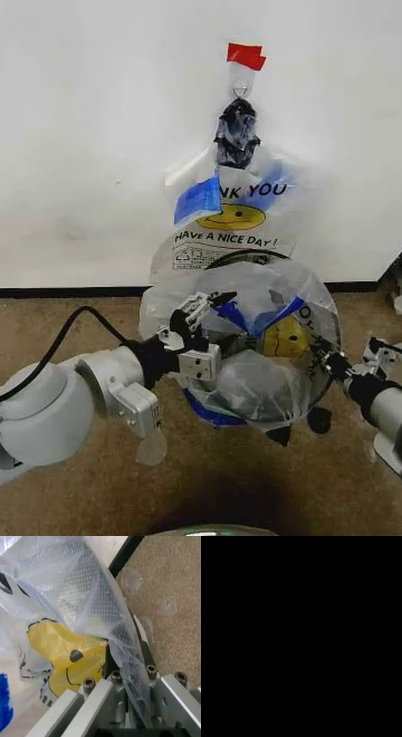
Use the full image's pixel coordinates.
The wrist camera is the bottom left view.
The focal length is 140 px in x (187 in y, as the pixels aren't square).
Question: How distant is point <191, 655> from point <150, 550>?
Options: 45.3 cm | 127.2 cm | 27.0 cm | 75.9 cm
Answer: 27.0 cm

Question: How distant is point <157, 571> from point <83, 663>?
Options: 37.2 cm | 20.8 cm | 11.6 cm
Answer: 37.2 cm

Question: How distant is point <147, 579> from point <116, 553>?
Options: 12.0 cm | 3.5 cm | 22.1 cm | 6.5 cm
Answer: 12.0 cm

Question: which is nearer, point <83, 663> or point <147, 586>
Options: point <147, 586> | point <83, 663>
Answer: point <83, 663>

Question: Point <150, 550>: less than 20 cm from camera?
Options: No | Yes
Answer: No

Question: Quick one: depth of point <116, 553>?
Options: 44.8 cm | 23.8 cm
Answer: 44.8 cm

